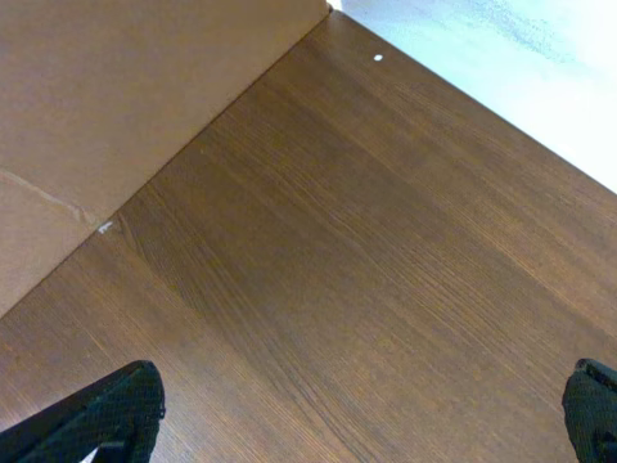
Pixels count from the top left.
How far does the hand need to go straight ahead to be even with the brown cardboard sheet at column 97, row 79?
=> 34.5 cm
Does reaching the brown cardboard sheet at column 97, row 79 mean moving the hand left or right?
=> left
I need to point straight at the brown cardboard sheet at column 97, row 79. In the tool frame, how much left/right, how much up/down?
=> 26.1 cm to the left; 3.1 cm up
